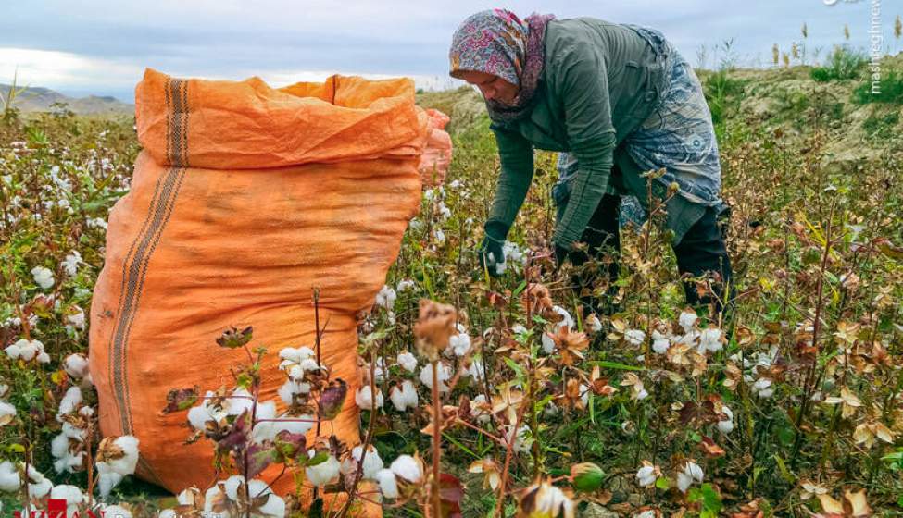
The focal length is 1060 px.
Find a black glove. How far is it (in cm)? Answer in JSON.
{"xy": [493, 248], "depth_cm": 308.3}
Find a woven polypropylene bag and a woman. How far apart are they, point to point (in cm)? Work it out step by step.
Woven polypropylene bag: at (245, 243), depth ~ 226.8 cm
Woman: at (596, 131), depth ~ 279.5 cm
Difference in the image plane ~ 87.5 cm
Depth difference = 279.5 - 226.8 = 52.7 cm
Distance = sqrt(difference in the image plane**2 + depth difference**2) = sqrt(87.5**2 + 52.7**2) = 102.1 cm
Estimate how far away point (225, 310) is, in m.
2.29
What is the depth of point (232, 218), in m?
2.26
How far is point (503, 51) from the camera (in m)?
2.75
